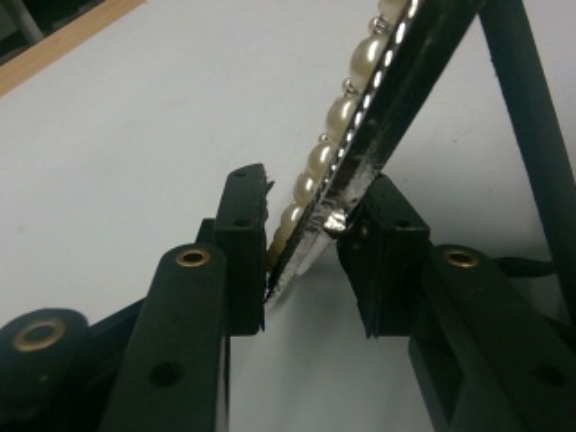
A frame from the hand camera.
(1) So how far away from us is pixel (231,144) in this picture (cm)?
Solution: 22 cm
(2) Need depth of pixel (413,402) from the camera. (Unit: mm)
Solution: 124 mm
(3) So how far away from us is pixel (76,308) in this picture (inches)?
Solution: 6 in
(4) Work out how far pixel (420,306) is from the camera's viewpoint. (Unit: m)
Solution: 0.08 m
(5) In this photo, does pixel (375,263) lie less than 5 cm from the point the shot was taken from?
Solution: no
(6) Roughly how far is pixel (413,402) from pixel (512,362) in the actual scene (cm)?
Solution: 8 cm
